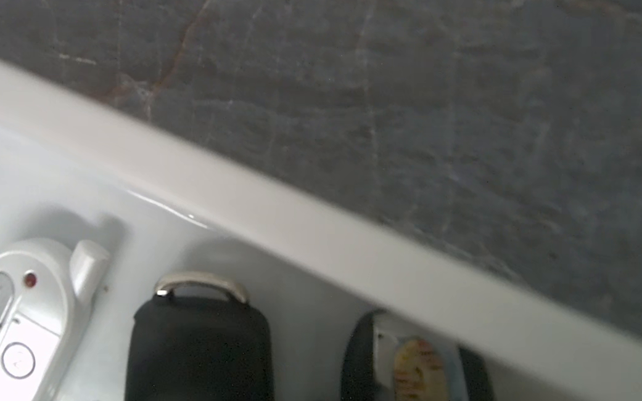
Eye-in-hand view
Seen from the camera, the surface at (502,34) lies at a depth of 4 in.
The camera depth at the surface at (448,16) is 4 in.
From the viewpoint of this photo, the surface at (307,144) is 4 in away.
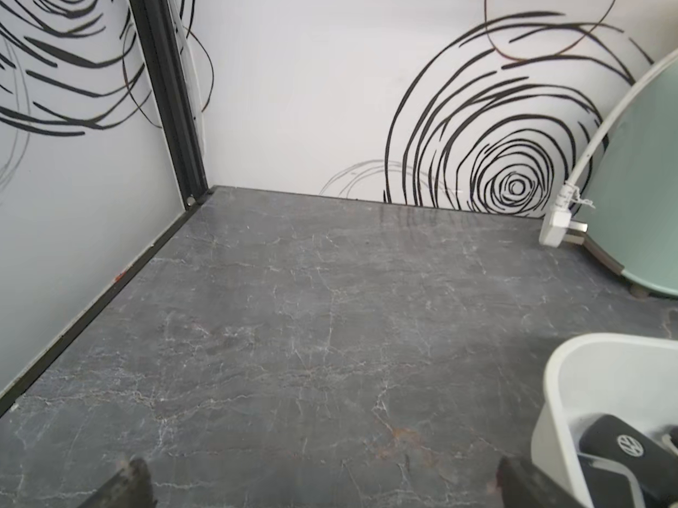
Seen from the camera, the surface at (399,437) lies at a depth of 9 in.
The camera depth at the surface at (269,57) is 18 in.
From the viewpoint of this photo, the surface at (144,419) is 9 in away.
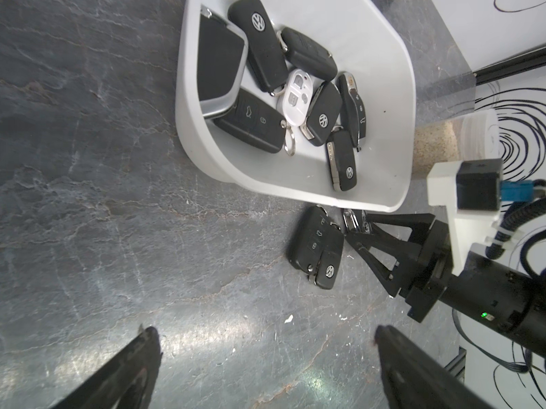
Seen from the camera, the surface at (278,48) lies at a depth of 8 in.
The camera depth at the surface at (20,308) is 5 in.
From the viewpoint of this photo, the surface at (221,267) is 7 in away.
